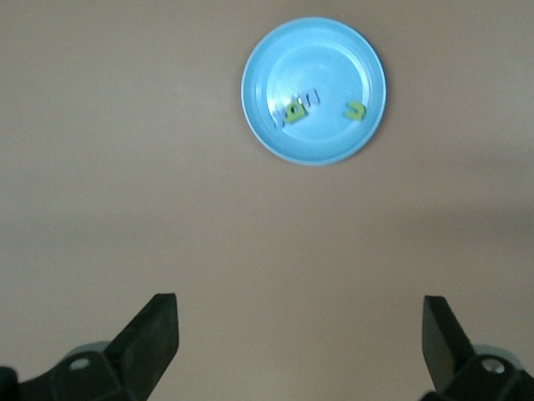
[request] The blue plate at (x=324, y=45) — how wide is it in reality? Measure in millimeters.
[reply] 201
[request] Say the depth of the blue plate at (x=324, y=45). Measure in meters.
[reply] 0.580
